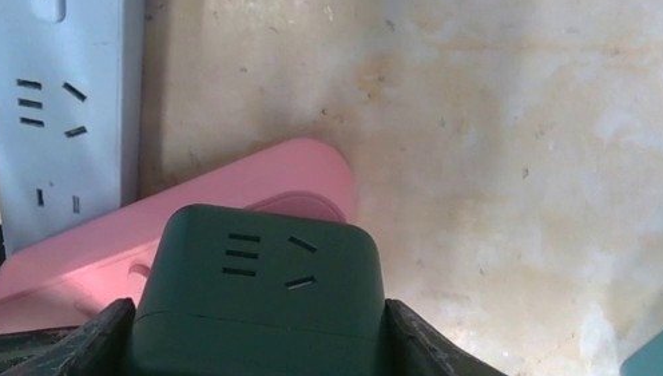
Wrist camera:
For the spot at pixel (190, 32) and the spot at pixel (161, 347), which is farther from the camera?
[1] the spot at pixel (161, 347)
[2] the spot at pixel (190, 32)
[2]
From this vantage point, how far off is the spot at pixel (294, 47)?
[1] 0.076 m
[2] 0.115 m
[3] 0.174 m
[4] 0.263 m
[3]
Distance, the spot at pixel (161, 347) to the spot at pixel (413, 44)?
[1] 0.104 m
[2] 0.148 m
[1]
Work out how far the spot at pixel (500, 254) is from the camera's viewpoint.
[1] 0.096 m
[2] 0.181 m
[2]
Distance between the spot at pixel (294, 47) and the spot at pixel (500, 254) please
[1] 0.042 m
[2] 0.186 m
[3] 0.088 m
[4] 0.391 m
[3]
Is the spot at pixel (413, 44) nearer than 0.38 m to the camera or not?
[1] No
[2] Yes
[2]
